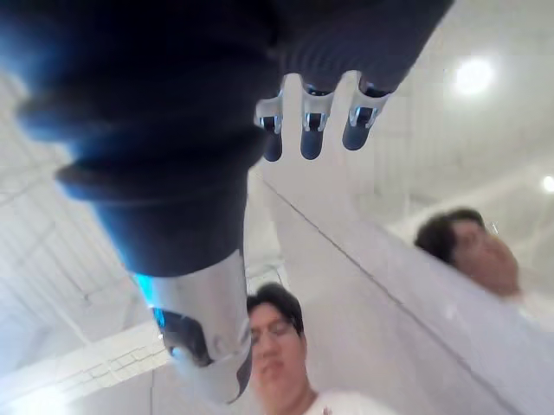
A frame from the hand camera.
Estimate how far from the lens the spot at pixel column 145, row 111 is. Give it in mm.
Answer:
49
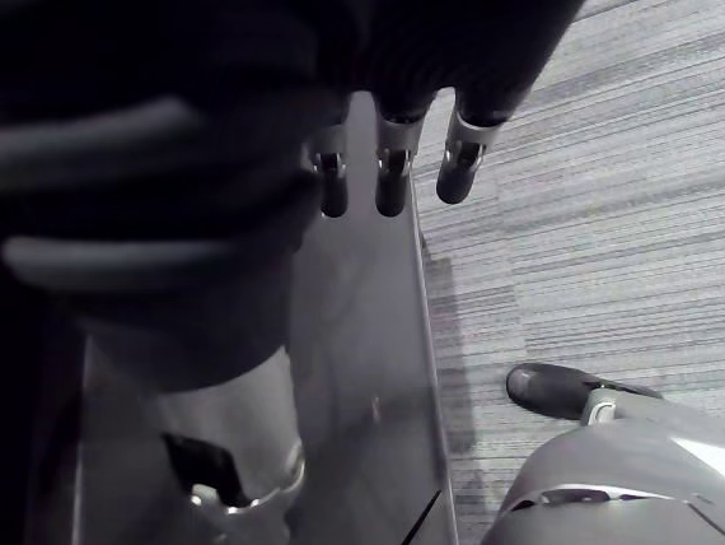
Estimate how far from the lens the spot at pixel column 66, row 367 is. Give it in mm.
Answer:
75
